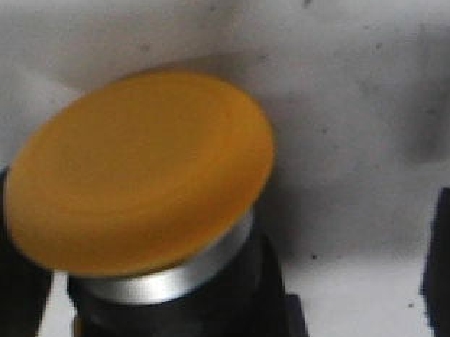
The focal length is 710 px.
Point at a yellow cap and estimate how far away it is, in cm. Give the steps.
Pixel: (146, 169)
Endpoints: (10, 235), (265, 118)
Apparent span = sqrt((265 - 10)^2 + (235 - 118)^2) = 281 px
Real span: about 3.7 cm
Depth = focal length * real span / apparent span = 710 * 3.7 / 281 = 9.3 cm
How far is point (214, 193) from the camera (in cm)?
9.1
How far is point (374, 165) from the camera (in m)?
0.126
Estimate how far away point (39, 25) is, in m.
0.106
